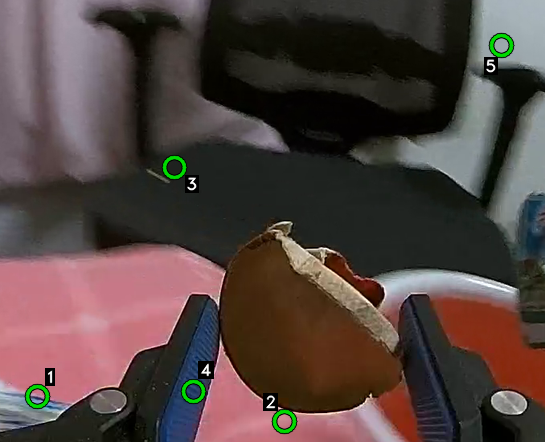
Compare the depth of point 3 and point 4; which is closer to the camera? Point 4.
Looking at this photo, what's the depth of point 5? 60.1 inches.
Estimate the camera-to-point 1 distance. 8.8 inches.
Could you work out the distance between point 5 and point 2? 66.0 inches.
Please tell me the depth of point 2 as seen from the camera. 9.5 inches.
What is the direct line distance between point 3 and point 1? 17.7 inches.
